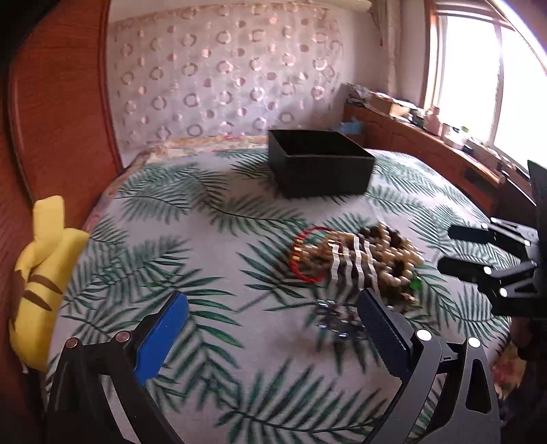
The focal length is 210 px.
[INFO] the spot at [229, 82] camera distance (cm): 157.8
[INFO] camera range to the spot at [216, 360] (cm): 11.9
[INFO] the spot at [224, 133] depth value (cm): 191.7
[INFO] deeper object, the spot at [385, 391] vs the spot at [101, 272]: spot at [101, 272]
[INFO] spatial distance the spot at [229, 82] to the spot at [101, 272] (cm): 204.6
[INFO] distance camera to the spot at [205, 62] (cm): 138.4
